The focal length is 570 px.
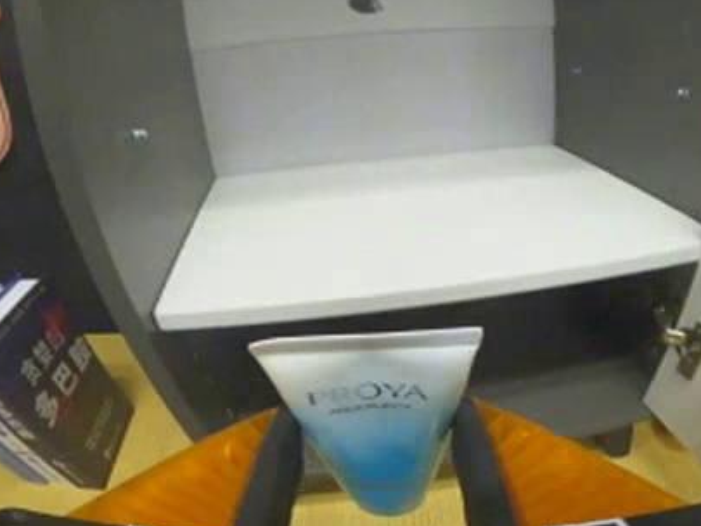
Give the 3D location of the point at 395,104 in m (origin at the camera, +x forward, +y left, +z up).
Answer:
(0.538, -0.044, 0.179)

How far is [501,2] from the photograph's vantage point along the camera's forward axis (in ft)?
1.610

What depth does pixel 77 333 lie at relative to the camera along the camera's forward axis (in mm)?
532

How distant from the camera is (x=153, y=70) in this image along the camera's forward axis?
0.376 m

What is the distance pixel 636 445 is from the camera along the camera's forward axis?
0.520 metres

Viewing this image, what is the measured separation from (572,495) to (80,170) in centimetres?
25.5

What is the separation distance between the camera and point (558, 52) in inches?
20.08

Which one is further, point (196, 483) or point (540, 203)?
point (540, 203)

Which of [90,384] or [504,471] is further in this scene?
[90,384]

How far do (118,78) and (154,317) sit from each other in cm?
16.6

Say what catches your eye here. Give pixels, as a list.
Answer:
- tube (374, 417)

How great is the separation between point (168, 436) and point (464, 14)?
1.994 feet

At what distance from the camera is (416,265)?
353 mm

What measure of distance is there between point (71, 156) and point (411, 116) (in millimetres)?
374

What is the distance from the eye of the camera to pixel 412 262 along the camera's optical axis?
35.8 centimetres

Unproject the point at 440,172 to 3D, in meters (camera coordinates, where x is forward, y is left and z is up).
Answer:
(0.513, -0.083, 0.096)

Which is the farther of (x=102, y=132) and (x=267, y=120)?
(x=267, y=120)

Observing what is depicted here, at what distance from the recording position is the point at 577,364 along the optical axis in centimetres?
51.1
